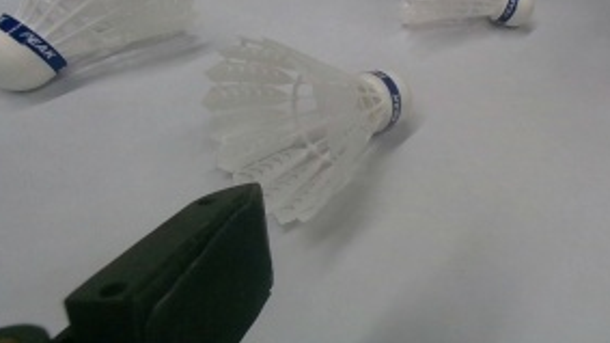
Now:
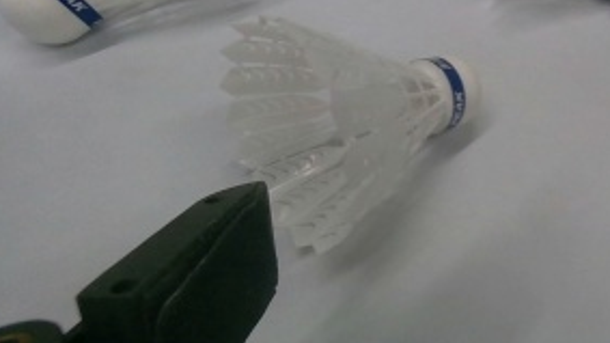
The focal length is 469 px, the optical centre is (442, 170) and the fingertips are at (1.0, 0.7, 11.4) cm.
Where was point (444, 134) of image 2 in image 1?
[386, 132]
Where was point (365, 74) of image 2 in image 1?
[327, 81]
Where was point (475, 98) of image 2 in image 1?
[408, 100]
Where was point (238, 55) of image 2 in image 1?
[218, 75]
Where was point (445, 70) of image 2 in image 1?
[383, 78]
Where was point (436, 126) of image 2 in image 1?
[380, 123]
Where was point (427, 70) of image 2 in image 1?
[369, 79]
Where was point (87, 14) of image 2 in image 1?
[55, 60]
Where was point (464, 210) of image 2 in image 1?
[411, 186]
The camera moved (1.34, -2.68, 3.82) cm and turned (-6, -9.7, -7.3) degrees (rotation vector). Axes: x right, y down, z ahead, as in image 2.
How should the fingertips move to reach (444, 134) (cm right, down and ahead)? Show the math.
Same point in image 1: (386, 132)
Lens distortion: small
With the camera's turn undone = (386, 132) rotated by (6, 9.7, 7.3) degrees = (474, 80)
Parallax in y = 80 - 134 = -54 px
Pixels from centre = 80 - 170 = -90 px
Depth = (focal length * move down - pixels from centre * move ahead) / parallax = (469 * (-2.68) - (-90) * 3.82) / (-54) = (-1256.92 - (-343.8)) / (-54) = -913.12 / (-54) = 16.9 cm
Right of the camera = (x - centre x) * depth / focal length = (444 - 442) * 16.9 / 469 = 0.1 cm
Down from the camera = (y - centre y) * depth / focal length = (134 - 170) * 16.9 / 469 = -1.3 cm
From the fingertips = (right, down, depth) - fingertips = (0.1, -1.3, 16.9) - (1.0, 0.7, 11.4) = (-0.9, -2.0, 5.5) cm
Would the fingertips close on that exact spot? no
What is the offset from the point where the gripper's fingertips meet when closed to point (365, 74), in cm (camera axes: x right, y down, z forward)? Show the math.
Same point in image 1: (327, 81)
Lens distortion: small
With the camera's turn undone = (327, 81) rotated by (6, 9.7, 7.3) degrees = (422, 23)
Parallax in x = 422 - 365 = 57 px
Pixels from centre = 422 - 442 = -20 px
Depth = (focal length * move right - pixels from centre * move ahead) / parallax = (469 * 1.34 - (-20) * 3.82) / 57 = (628.46 - (-76.4)) / 57 = 704.86 / 57 = 12.4 cm
Right of the camera = (x - centre x) * depth / focal length = (365 - 442) * 12.4 / 469 = -2.0 cm
Down from the camera = (y - centre y) * depth / focal length = (74 - 170) * 12.4 / 469 = -2.5 cm
From the fingertips = (right, down, depth) - fingertips = (-2.0, -2.5, 12.4) - (1.0, 0.7, 11.4) = (-3.0, -3.2, 1.0) cm
Would the fingertips close on that exact spot? no
